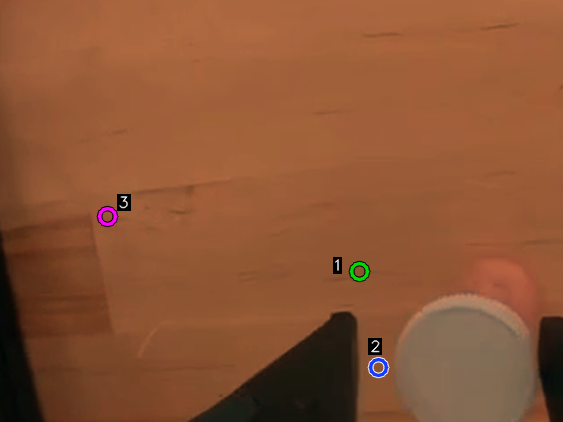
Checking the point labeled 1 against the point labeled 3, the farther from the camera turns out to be the point labeled 3.
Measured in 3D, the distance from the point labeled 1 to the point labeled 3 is 0.08 m.
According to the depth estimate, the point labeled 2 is 0.17 m from the camera.
